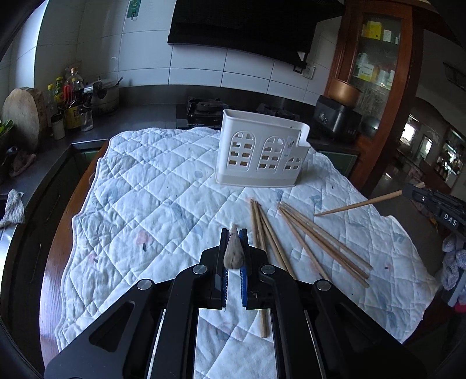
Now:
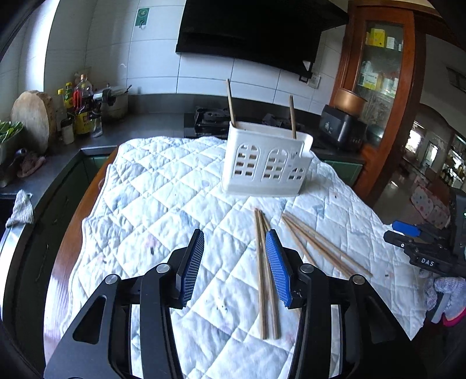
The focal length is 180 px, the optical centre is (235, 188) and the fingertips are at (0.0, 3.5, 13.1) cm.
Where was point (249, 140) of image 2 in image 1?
[244, 128]
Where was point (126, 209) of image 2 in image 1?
[117, 203]
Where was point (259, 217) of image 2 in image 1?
[256, 209]
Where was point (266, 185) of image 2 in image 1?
[262, 176]
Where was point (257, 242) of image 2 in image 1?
[254, 234]
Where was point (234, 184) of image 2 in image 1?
[228, 174]
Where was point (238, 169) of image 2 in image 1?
[233, 159]
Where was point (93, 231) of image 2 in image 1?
[83, 228]
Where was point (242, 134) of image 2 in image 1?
[236, 122]
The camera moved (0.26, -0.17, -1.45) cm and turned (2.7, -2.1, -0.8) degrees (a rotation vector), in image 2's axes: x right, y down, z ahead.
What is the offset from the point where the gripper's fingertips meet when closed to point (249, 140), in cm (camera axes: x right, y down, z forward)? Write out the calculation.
In image 1: (244, 128)
Lens distortion: small
Corrected for the turn = (244, 128) rotated by (-2.7, 2.1, 0.8) degrees = (251, 137)
Disparity in y = 137 - 140 = -3 px, too small to triangulate
Estimated depth: about 32.1 cm
Right of the camera: about 2.6 cm
Down from the camera: about -8.9 cm
Offset = (right, down, depth) - fingertips = (2.6, -8.9, 32.1) - (0.0, 3.5, 13.1) = (2.6, -12.4, 19.0) cm
Between the fingers? no
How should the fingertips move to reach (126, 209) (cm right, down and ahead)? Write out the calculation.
In image 1: (117, 203)
Lens distortion: too large to triangulate
Estimated depth: about 29.6 cm
Right of the camera: about -20.6 cm
Down from the camera: about 4.0 cm
Offset = (right, down, depth) - fingertips = (-20.6, 4.0, 29.6) - (0.0, 3.5, 13.1) = (-20.6, 0.5, 16.5) cm
Between the fingers? no
